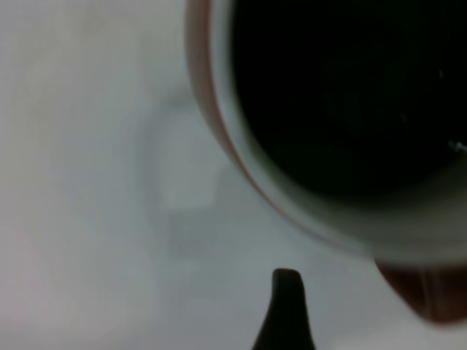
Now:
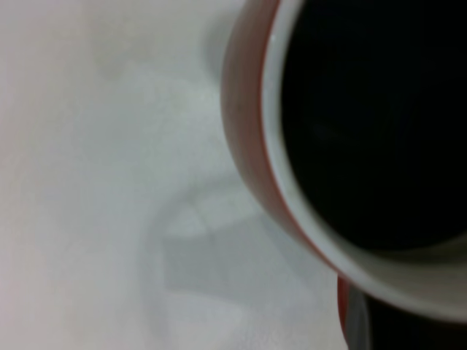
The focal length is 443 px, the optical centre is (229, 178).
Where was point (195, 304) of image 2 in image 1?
out of view
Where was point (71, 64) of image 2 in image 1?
out of view
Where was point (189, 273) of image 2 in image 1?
out of view
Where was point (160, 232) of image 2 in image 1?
out of view
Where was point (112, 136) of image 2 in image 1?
out of view
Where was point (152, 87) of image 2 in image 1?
out of view
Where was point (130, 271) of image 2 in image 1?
out of view
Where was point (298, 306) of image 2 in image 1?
out of view
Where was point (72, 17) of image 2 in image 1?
out of view
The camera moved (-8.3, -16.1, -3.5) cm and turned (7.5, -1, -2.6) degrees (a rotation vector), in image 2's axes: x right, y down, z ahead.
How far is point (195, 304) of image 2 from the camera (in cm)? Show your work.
Same point in image 1: out of view, so can't triangulate
Depth by eye ≈ 19.7 cm
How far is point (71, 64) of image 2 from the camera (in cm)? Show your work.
Same point in image 1: out of view, so can't triangulate
Depth by eye ≈ 17.6 cm
